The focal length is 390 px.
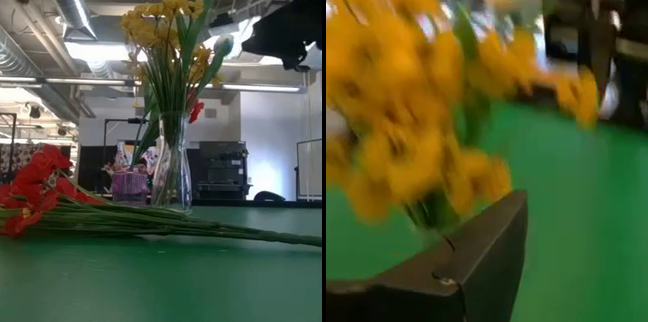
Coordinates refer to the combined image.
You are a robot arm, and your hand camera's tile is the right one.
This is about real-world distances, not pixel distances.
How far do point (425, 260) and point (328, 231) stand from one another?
47.5cm

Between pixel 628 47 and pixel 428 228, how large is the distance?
211 millimetres

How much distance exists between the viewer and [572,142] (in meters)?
0.643

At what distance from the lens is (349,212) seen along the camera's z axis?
1.765 ft

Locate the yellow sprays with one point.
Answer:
(395, 108)

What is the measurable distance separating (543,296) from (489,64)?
30.0 cm

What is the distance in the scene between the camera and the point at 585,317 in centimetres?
38.2

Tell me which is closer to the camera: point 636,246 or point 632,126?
point 636,246

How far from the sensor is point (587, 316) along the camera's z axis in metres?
0.383

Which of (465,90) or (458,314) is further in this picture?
(465,90)

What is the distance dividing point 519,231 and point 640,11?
0.261 metres

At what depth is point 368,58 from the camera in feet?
0.554

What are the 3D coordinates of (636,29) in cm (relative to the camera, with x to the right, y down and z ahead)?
(12.1, -10.8, 29.7)

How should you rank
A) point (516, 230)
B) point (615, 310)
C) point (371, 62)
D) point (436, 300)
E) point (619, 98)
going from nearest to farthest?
point (436, 300) → point (516, 230) → point (371, 62) → point (615, 310) → point (619, 98)

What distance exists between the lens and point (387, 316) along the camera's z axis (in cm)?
4.9

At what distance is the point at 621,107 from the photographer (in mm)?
658

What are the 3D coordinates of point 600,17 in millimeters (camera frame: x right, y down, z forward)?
(93, -118, 304)

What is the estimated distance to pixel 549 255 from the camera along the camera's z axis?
452 mm
